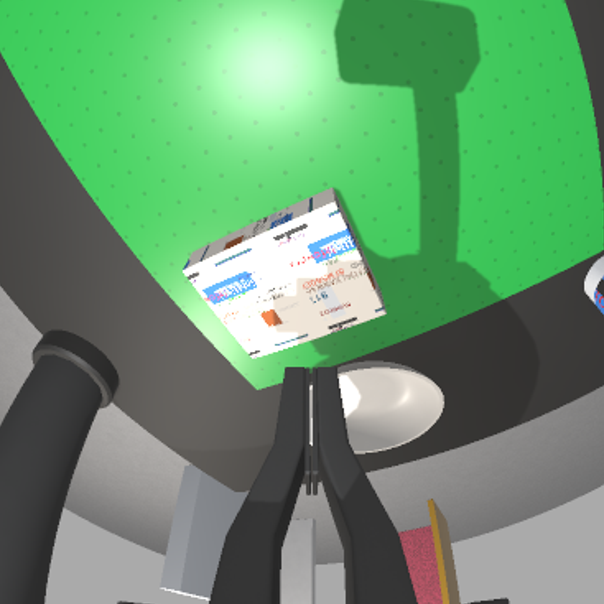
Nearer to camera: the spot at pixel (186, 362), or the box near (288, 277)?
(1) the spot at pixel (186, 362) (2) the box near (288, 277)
(2)
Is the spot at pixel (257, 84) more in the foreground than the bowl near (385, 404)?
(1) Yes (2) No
(1)
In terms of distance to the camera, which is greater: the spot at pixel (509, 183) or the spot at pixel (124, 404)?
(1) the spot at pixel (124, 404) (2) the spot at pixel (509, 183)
(1)
